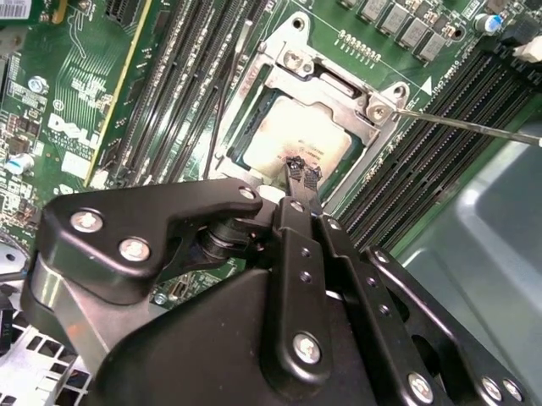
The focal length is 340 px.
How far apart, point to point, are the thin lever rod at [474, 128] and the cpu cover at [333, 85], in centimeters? ~6.2 centimeters.
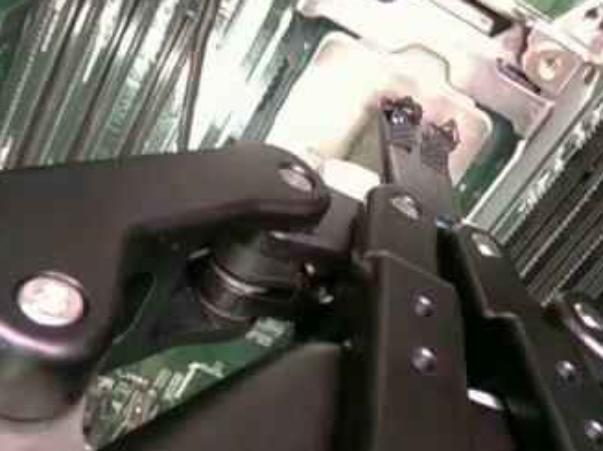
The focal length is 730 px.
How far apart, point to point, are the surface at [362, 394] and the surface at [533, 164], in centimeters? ~10.6 centimeters.
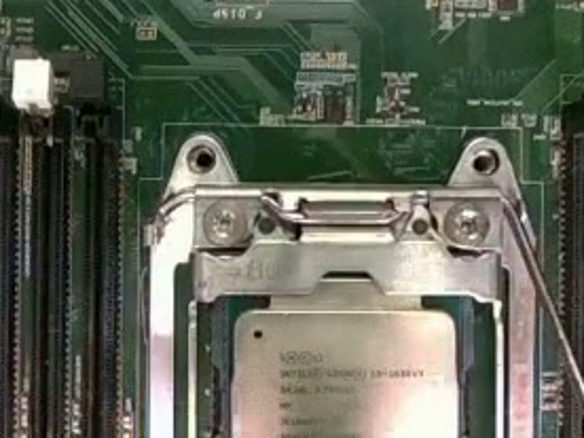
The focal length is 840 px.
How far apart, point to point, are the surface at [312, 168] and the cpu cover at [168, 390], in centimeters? ~5.2 centimeters.
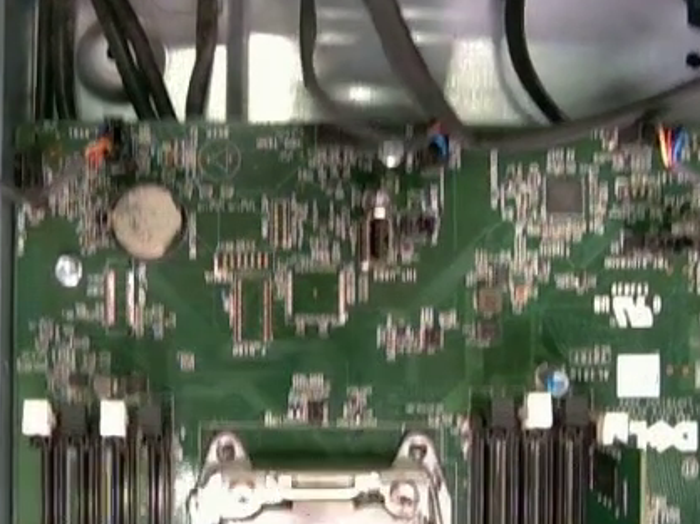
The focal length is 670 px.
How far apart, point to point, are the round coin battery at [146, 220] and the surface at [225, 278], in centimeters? ~2.8 centimeters.
